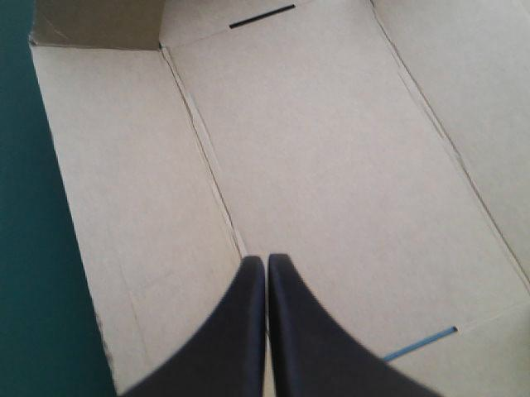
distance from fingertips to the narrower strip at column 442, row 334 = 202 mm.
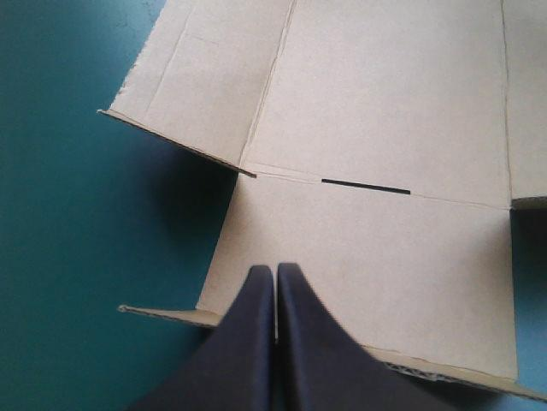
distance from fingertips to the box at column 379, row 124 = 215 mm.
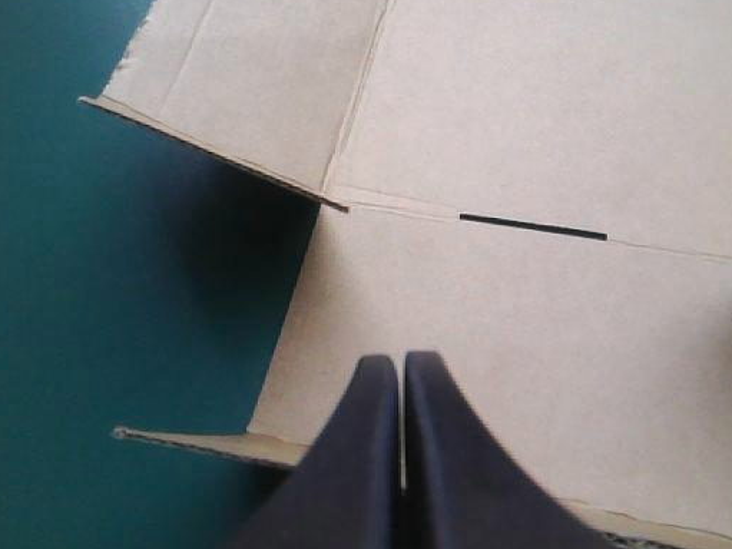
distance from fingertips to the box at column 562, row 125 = 213 mm.
